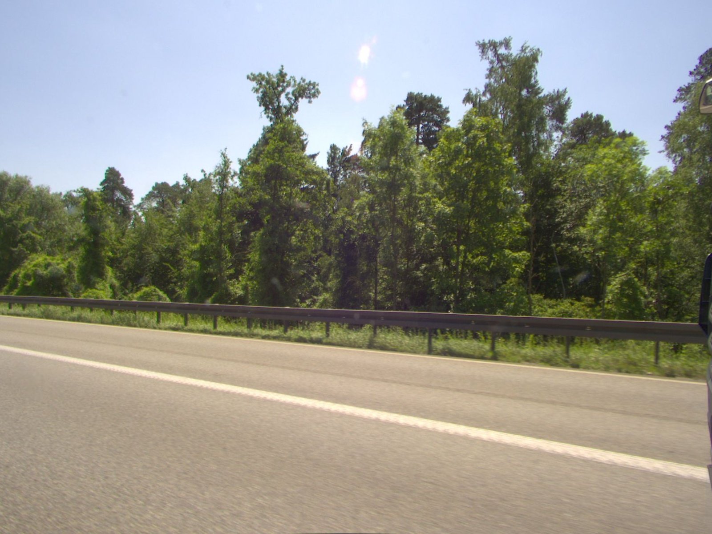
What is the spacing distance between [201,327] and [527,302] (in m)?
13.9

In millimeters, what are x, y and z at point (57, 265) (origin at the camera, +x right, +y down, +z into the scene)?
(-24005, -121, 34413)

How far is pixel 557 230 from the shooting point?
26866 mm

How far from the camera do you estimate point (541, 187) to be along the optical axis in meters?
29.9

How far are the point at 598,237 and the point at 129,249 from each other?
4197 centimetres

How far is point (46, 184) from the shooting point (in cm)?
4703

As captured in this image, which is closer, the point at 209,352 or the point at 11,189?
the point at 209,352

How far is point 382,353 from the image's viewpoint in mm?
8718

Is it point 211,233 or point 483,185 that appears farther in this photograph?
point 211,233

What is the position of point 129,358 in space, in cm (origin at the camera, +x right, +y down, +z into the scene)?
(-424, 165, 800)

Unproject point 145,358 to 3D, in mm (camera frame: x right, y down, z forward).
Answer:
(-3952, 1656, 8052)

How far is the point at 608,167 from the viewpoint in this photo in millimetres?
17732

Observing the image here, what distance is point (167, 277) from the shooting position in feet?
139

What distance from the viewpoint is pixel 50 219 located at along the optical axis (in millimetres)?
48298

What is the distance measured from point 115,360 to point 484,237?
701 inches

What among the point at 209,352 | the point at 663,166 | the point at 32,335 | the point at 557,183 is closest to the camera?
the point at 209,352

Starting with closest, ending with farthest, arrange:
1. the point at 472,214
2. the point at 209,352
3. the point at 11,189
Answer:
the point at 209,352
the point at 472,214
the point at 11,189

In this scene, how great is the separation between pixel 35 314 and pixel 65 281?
20.1m

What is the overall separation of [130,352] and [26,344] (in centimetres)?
295

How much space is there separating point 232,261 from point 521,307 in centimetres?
1968

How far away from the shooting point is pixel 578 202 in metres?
25.2

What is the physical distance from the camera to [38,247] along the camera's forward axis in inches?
1651

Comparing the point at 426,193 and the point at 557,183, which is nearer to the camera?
the point at 426,193
